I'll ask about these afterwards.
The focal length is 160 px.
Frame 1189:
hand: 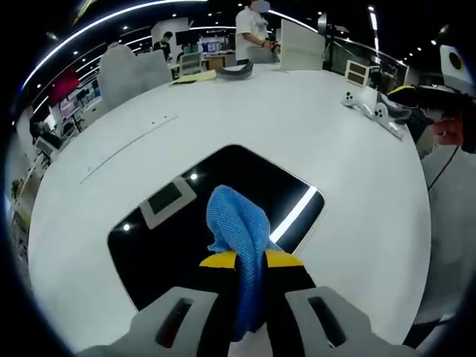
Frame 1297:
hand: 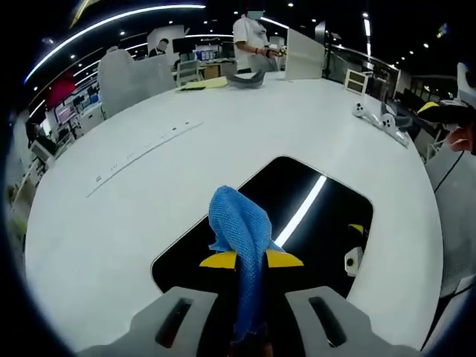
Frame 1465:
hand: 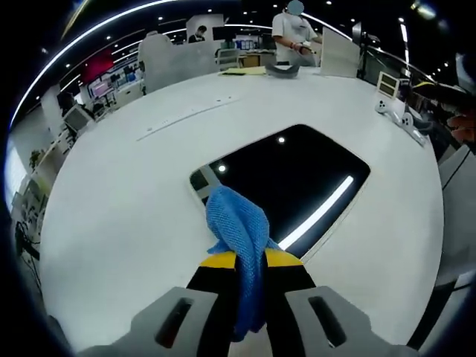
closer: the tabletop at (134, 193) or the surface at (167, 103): The tabletop at (134, 193).
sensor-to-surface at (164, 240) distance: 5.6 inches.
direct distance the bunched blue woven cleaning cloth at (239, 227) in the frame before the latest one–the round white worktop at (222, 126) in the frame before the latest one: 9.6 inches.
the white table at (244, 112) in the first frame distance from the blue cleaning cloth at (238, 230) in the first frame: 11.1 inches.
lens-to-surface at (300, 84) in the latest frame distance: 20.4 inches.
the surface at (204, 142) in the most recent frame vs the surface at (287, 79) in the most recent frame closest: The surface at (204, 142) in the most recent frame.
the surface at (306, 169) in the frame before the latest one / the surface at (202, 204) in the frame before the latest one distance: 5.6 inches.
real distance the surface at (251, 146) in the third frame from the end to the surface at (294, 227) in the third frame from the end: 5.5 inches.
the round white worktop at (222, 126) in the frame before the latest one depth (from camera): 12.0 inches.
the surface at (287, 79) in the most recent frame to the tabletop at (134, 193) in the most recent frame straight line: 28.0 inches.
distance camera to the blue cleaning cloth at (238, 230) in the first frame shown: 4.4 inches.
